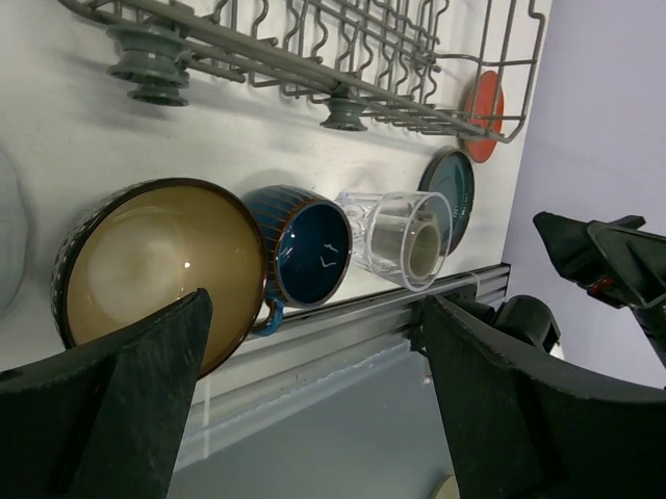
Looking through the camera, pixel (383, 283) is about 0.47m away.
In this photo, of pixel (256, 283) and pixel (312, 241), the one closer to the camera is pixel (256, 283).
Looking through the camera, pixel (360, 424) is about 0.50m away.
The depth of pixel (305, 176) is 0.34m.
